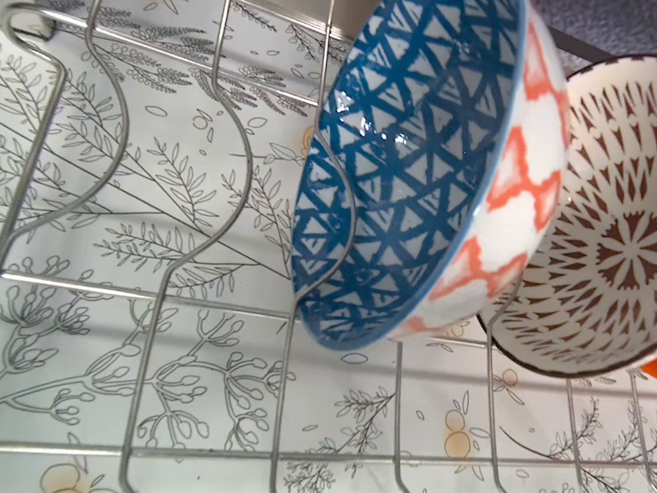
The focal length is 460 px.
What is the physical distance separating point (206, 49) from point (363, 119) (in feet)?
0.311

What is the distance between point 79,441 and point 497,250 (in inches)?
5.93

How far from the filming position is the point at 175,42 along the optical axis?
9.60 inches

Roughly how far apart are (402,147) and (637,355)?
0.384ft

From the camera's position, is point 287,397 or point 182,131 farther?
point 182,131

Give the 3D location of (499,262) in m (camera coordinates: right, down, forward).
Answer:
(0.042, 0.004, 0.107)

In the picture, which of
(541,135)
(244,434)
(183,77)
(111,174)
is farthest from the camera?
(183,77)

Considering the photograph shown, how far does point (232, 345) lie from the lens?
19.6cm

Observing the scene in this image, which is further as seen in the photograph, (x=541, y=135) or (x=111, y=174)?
(x=111, y=174)

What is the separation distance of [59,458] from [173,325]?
0.050 m

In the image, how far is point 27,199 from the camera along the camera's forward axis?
203 mm

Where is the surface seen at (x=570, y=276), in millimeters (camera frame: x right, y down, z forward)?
(109, 13, 190)

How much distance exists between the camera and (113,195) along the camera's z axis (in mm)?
210

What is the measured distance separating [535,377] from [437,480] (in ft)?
0.238

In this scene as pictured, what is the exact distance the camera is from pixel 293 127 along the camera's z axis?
242 mm

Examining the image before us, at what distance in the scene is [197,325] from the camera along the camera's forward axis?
197 millimetres

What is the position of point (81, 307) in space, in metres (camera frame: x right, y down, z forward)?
(-0.084, 0.021, 0.192)

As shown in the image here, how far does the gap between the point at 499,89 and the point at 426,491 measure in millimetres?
154

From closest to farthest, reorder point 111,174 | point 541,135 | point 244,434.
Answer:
point 541,135
point 244,434
point 111,174

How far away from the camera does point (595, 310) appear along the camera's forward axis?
0.556 ft

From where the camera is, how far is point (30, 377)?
0.180 meters

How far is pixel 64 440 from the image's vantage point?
0.175 metres
